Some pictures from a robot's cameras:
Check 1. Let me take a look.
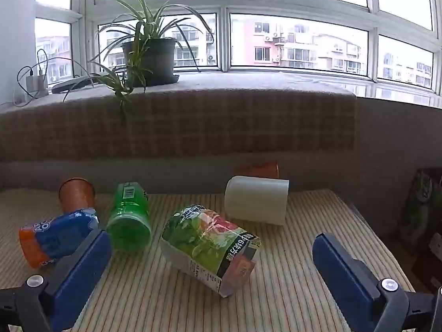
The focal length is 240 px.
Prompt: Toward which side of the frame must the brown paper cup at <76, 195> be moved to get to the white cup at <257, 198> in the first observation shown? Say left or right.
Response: right

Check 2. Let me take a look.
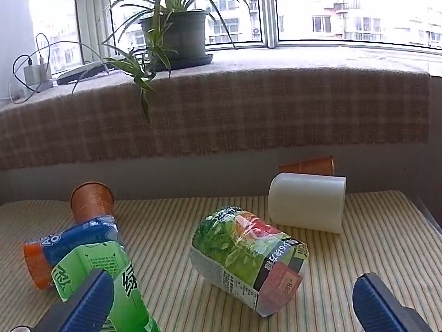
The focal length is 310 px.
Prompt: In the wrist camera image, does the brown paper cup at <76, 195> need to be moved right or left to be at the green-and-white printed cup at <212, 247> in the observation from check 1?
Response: right

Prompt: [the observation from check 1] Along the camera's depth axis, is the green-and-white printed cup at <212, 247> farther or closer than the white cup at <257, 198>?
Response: closer

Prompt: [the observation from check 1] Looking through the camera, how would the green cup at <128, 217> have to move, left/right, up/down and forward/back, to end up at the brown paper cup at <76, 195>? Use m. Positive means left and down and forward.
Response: [+0.112, -0.017, +0.051]

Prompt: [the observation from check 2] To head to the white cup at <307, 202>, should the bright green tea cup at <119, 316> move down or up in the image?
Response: up

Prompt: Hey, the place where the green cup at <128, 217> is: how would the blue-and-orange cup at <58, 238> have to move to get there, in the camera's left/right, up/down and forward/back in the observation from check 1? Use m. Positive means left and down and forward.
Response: [-0.096, -0.030, +0.036]

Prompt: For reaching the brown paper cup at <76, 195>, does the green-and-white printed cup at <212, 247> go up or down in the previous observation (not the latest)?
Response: up

